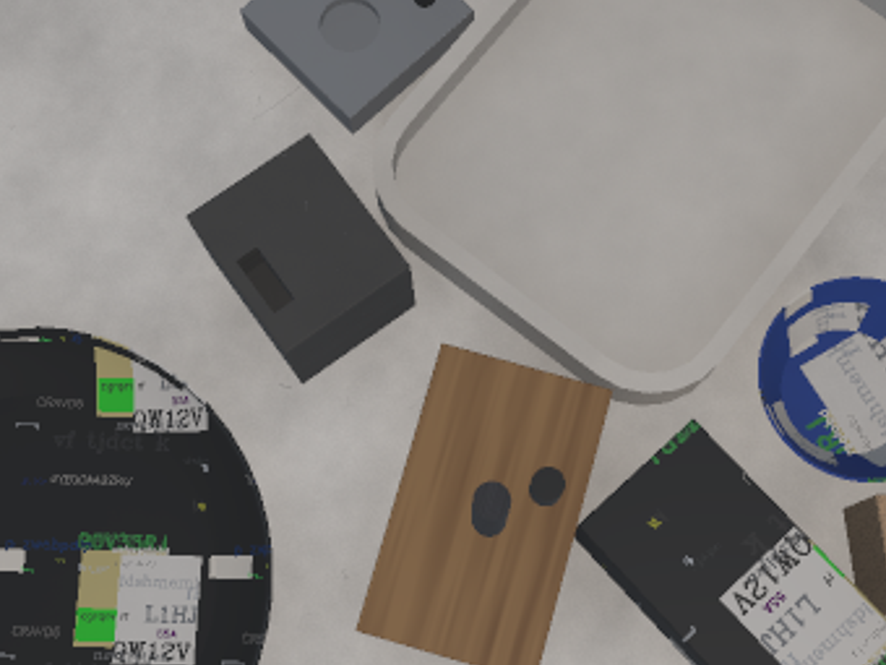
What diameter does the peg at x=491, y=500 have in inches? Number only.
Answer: 0.5
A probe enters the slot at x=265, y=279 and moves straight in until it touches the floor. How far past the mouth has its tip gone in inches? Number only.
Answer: 0.7
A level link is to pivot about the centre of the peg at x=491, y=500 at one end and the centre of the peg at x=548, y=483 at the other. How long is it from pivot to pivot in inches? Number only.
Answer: 1.0
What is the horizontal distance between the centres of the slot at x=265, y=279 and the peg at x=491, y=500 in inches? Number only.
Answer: 4.9
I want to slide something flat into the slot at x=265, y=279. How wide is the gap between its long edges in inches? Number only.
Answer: 0.4
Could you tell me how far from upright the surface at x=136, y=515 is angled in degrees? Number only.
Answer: 90
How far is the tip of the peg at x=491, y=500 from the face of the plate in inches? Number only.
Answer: 2.2
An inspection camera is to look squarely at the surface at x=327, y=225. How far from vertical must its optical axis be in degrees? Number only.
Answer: 0
